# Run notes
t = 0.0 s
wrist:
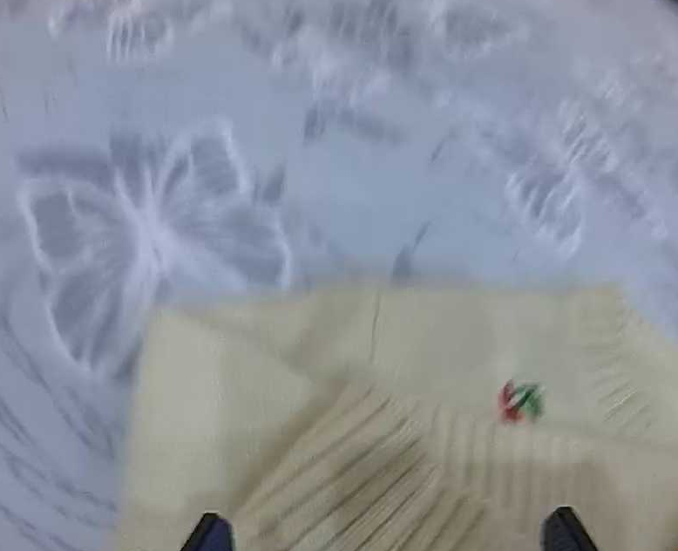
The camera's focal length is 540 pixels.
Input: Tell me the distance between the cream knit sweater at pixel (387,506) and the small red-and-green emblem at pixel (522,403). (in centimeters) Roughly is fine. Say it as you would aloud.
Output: eight centimetres
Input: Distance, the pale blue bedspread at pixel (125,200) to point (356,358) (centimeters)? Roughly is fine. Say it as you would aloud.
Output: thirteen centimetres
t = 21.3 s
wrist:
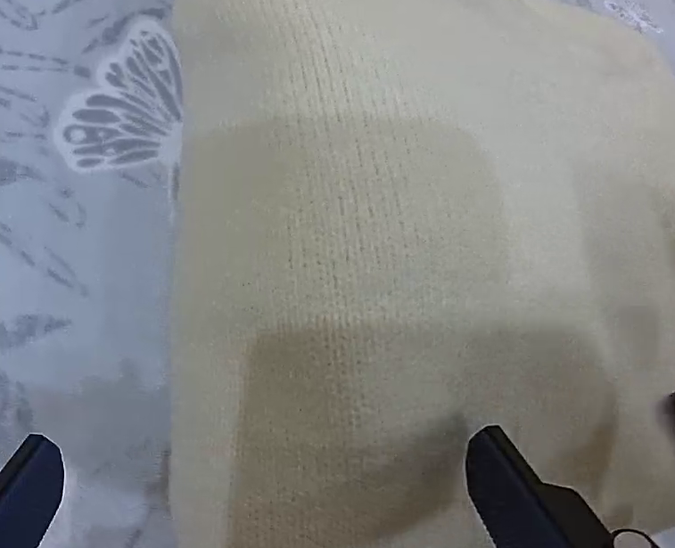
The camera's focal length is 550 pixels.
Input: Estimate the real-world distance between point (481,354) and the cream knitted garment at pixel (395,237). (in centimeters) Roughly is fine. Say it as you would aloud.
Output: three centimetres
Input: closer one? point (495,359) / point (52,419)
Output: point (495,359)
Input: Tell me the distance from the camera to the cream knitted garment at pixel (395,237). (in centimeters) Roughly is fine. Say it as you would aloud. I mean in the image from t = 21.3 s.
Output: twelve centimetres
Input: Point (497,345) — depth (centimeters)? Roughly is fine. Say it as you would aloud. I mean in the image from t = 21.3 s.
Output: thirteen centimetres
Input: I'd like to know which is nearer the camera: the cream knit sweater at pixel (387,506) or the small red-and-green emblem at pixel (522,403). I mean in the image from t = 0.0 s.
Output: the cream knit sweater
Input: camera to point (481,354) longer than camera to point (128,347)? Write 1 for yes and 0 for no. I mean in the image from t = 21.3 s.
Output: 0
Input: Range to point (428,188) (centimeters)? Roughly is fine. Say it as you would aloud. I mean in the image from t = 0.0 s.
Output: twenty-eight centimetres
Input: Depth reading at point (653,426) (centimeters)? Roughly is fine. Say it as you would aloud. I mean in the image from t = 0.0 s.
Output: twenty-two centimetres
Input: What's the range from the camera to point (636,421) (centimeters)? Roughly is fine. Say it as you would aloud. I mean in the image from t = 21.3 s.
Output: fifteen centimetres
